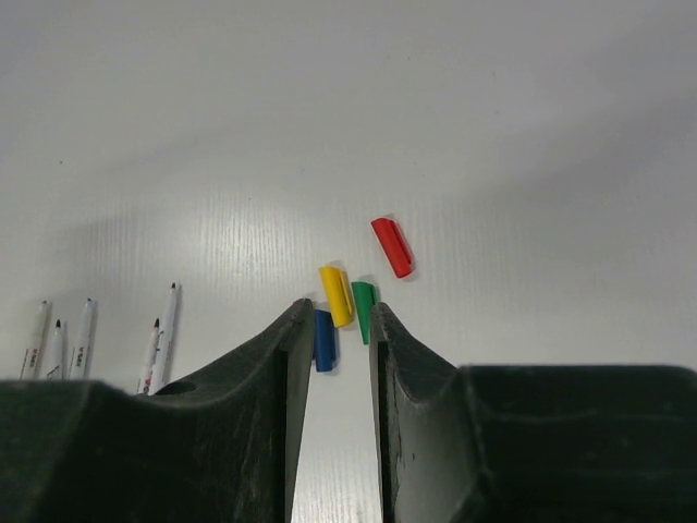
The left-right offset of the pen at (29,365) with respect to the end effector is 0.27 meters to the left.
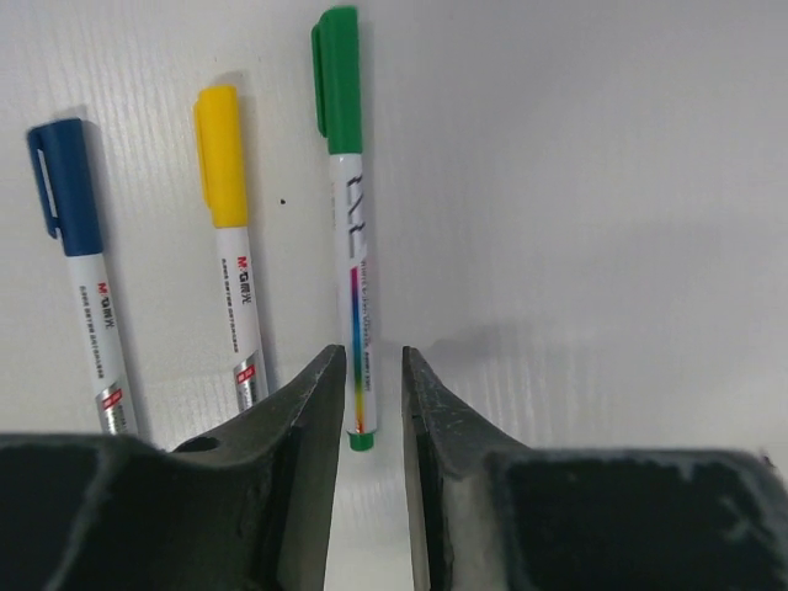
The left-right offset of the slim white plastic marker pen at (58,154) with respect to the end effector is 0.10 meters to the left.
